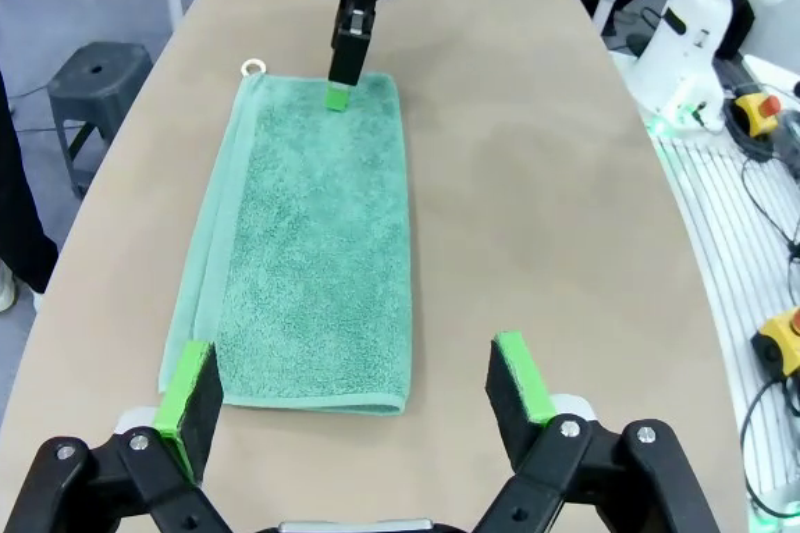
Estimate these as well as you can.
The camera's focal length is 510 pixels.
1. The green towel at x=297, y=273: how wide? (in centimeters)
18.0 cm.
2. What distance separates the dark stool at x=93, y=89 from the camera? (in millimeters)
1206 mm.
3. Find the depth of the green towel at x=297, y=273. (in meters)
0.393 m.
